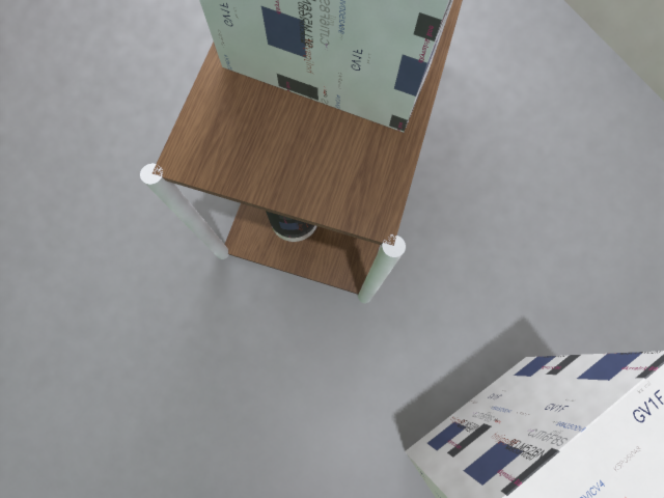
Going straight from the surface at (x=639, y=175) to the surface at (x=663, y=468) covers 0.420 meters.
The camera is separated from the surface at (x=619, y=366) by 0.305 meters.
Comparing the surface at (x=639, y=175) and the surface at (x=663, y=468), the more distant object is the surface at (x=639, y=175).
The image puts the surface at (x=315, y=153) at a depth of 0.305 meters.
